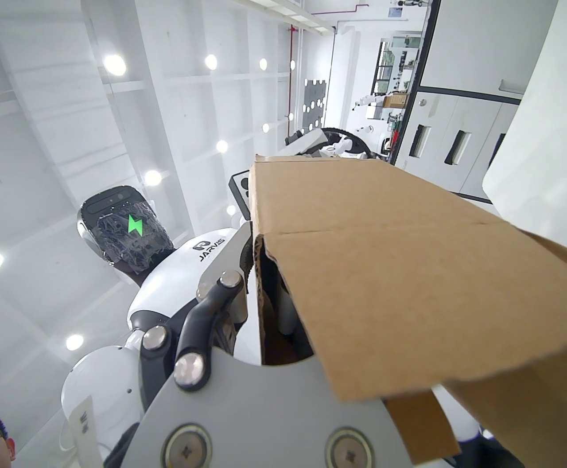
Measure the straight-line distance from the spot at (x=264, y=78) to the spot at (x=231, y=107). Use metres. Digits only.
1.53
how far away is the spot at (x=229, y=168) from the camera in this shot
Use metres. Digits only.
5.08
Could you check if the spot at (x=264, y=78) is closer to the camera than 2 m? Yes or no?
No
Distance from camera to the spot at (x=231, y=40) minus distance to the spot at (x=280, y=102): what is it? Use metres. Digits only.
-1.72
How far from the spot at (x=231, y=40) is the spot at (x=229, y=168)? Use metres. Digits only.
2.79
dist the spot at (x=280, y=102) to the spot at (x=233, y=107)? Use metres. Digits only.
1.99
